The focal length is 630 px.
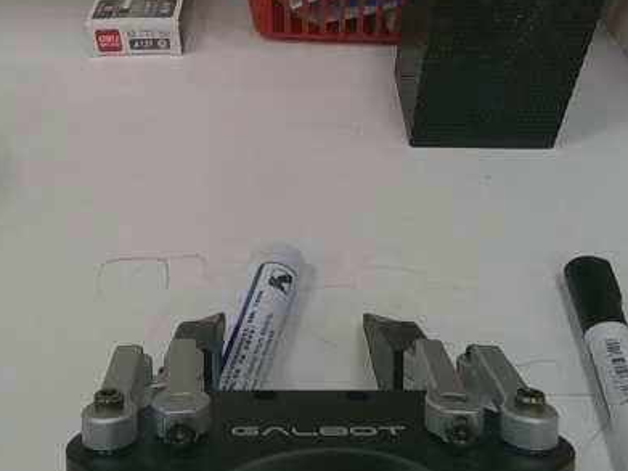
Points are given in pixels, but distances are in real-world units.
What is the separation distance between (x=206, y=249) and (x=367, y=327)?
0.253ft

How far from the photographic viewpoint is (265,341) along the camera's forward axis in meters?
0.214

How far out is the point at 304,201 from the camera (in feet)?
0.943

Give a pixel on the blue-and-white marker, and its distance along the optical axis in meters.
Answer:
(260, 315), 0.218 meters

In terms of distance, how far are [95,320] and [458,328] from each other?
0.137m

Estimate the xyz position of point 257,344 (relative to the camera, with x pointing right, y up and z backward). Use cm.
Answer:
(-1.9, -3.6, -21.2)

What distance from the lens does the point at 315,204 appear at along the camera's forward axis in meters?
0.286

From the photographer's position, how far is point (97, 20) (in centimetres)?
36.0

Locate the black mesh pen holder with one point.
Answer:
(498,10)

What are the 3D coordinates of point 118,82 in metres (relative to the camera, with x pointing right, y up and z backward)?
(-0.114, 0.089, -0.353)

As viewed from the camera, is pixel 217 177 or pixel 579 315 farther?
pixel 217 177

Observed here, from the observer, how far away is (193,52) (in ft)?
1.240

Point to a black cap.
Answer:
(593, 290)

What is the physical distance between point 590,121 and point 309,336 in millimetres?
203

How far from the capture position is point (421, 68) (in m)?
0.288

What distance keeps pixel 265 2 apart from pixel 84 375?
0.243 m

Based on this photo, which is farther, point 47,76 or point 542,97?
point 47,76

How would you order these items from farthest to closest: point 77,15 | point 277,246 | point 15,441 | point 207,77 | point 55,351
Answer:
point 77,15, point 207,77, point 277,246, point 55,351, point 15,441

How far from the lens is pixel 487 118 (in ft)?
0.998

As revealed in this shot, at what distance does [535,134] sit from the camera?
0.311 m
